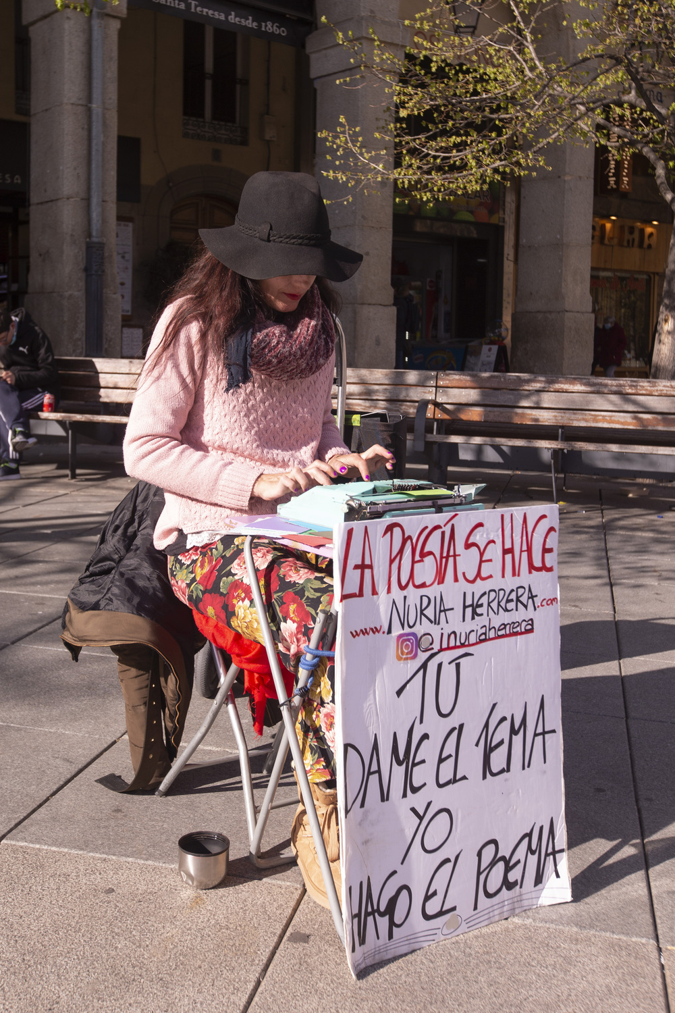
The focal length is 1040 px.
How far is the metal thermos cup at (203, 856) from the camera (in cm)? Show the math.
Opposite edges: (202, 830), (202, 889)
Physical span ≈ 14.6 cm
Span in pixels = 889 − 830 = 59 px
Distance from the camera = focal length × physical span ÷ span in pixels = 1040 × 14.6 ÷ 59 = 257.4 cm
